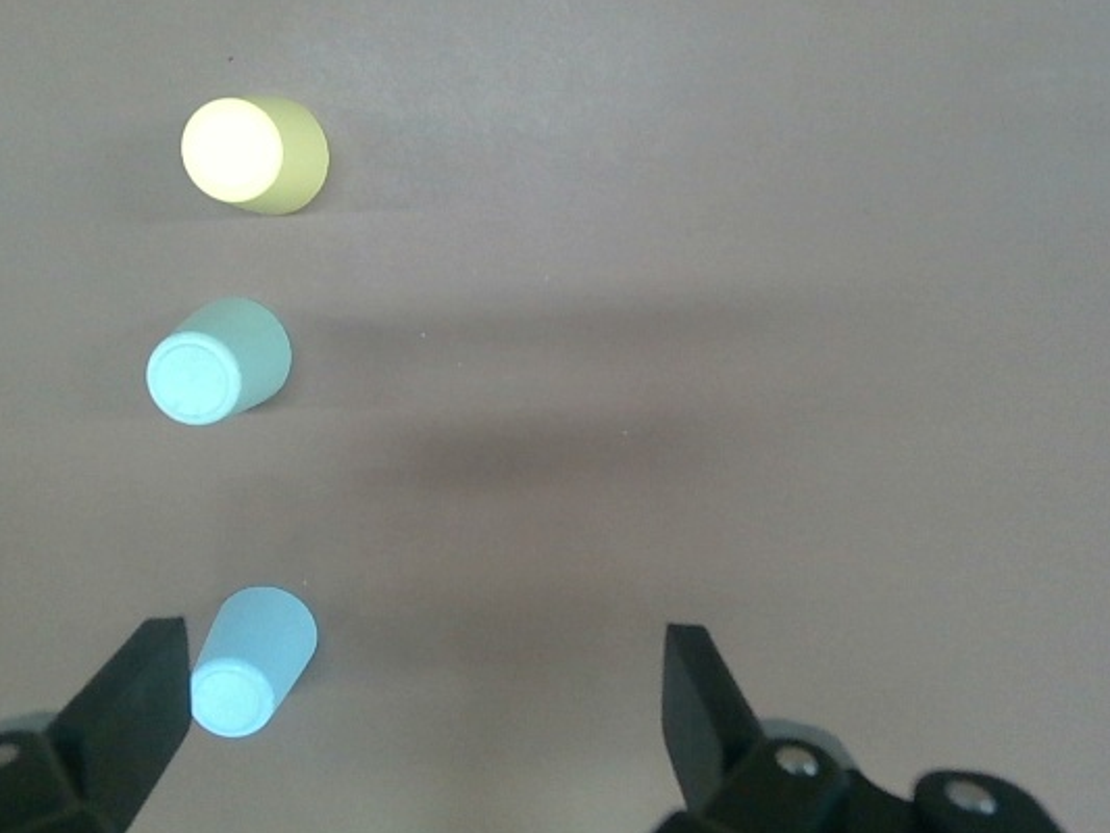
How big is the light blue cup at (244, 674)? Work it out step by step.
Actual span ≈ 10.3 cm
Edges: (215, 734), (286, 591)
Span in the image = √((286 - 215)² + (734 - 591)²) = 160 px
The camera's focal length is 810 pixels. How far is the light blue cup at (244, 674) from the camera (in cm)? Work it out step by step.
Distance from the camera = focal length × actual span / span in the image = 810 × 10.3 / 160 = 52.1 cm
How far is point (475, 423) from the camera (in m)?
0.559
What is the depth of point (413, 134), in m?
0.521
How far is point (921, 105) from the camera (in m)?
0.514
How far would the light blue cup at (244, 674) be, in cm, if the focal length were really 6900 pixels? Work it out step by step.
Distance from the camera = focal length × actual span / span in the image = 6900 × 10.3 / 160 = 444.2 cm
